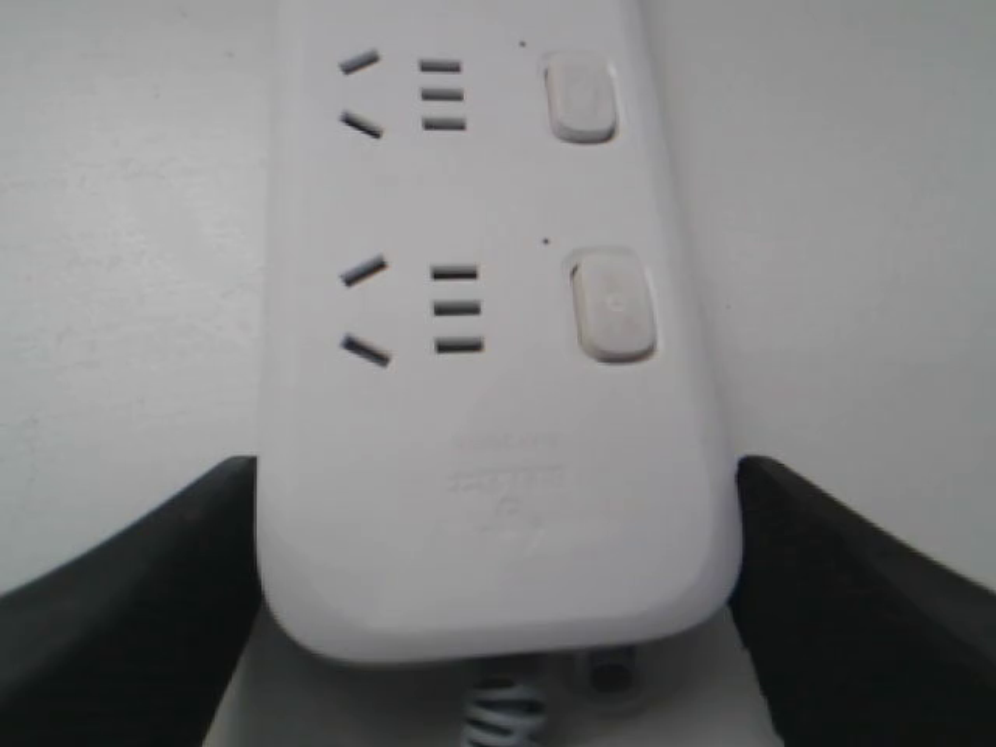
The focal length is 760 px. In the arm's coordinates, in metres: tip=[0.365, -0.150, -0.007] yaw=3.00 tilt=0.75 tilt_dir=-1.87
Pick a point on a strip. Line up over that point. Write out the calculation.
Strip: at (484, 391)
Where the gripper would land: (505, 543)
Error right in the image ≈ -0.005 m
Error up in the image ≈ 0.021 m
Image right, in the arm's axes = (cos(yaw), sin(yaw)) = (cos(3.00), sin(3.00)) = (-0.990, 0.141)
Image up, in the arm's axes = (-sin(yaw), cos(yaw)) = (-0.141, -0.990)
Move = error right · image right + error up · image up = -0.005 · (-0.990, 0.141) + 0.021 · (-0.141, -0.990) = (0.002, -0.021) m
Goal = tip + move = (0.365, -0.150) + (0.002, -0.021) = (0.367, -0.171) m
Distance to move = √(0.002² + (-0.021)²) = 0.021 m
Lined up before moving (within 0.02 m)? 0.021 ≥ 0.02, so no
